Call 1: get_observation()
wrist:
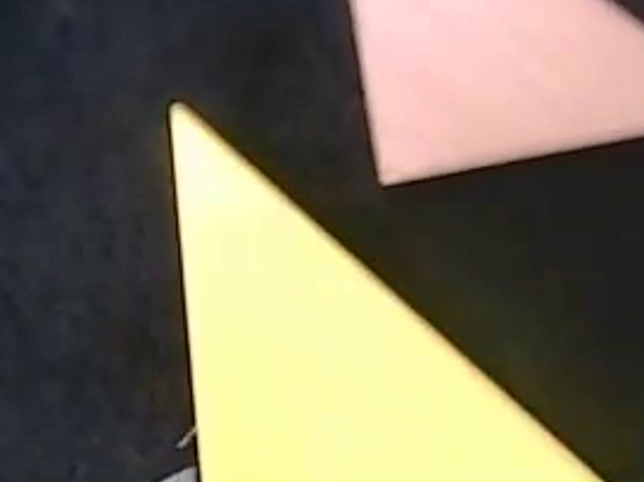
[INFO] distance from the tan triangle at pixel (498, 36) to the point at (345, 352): 3.3 cm.
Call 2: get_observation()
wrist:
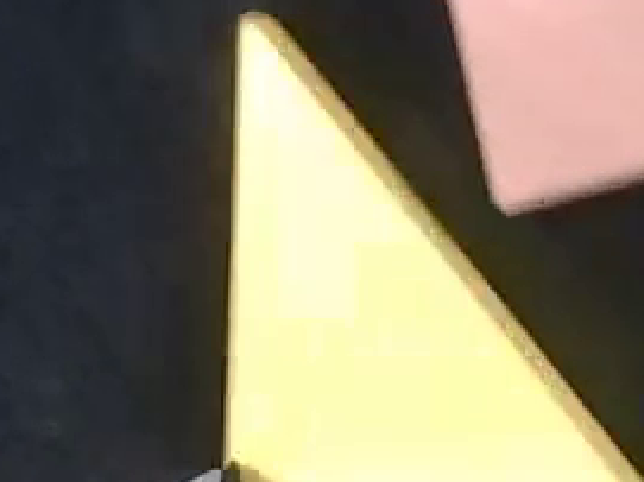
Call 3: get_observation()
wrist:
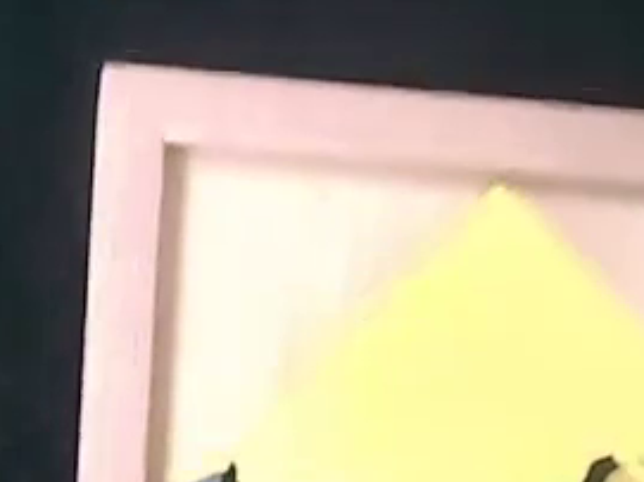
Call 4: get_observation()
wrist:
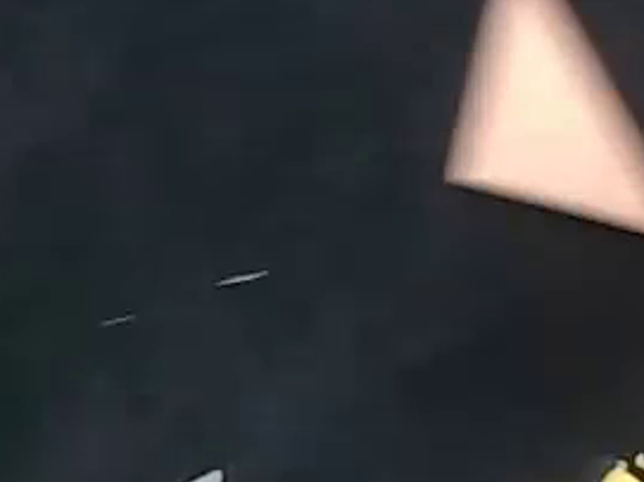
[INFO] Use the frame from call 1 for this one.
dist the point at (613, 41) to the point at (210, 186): 4.0 cm.
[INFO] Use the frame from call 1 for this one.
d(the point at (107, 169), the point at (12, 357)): 2.3 cm.
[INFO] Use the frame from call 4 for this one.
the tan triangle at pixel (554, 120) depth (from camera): 17.3 cm.
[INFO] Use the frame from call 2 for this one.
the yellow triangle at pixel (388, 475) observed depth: 10.7 cm.
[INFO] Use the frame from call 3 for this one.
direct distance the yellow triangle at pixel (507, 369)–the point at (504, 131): 3.5 cm.
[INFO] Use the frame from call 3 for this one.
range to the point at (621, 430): 16.2 cm.
